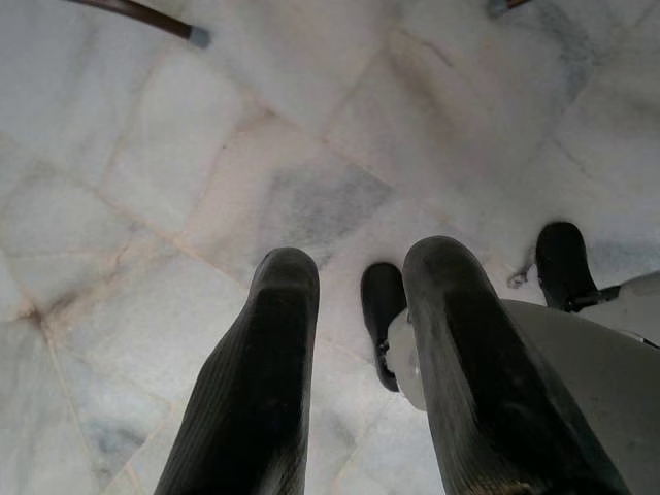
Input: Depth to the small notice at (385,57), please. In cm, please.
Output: small notice not visible
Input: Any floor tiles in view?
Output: yep
